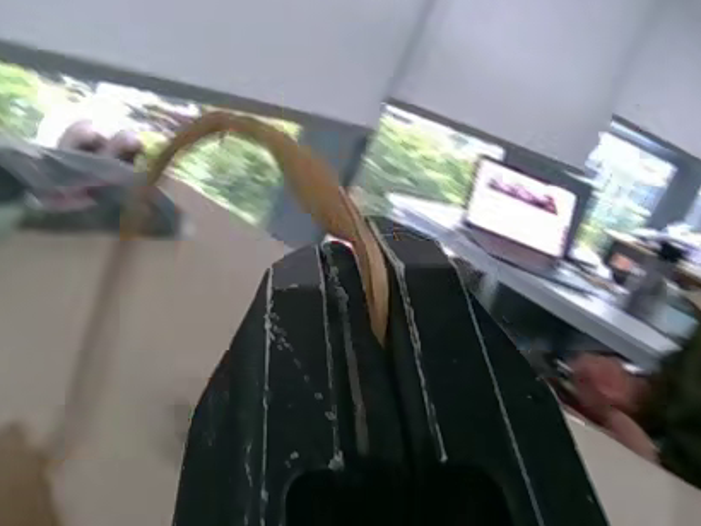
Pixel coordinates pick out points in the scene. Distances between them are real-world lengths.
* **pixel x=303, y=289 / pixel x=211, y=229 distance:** 0.742 m.
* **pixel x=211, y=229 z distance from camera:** 0.797 m.
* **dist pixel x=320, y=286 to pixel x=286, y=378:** 0.015 m.
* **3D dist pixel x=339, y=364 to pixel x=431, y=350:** 0.009 m.
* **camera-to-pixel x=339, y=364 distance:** 0.065 m.
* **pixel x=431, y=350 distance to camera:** 0.066 m.
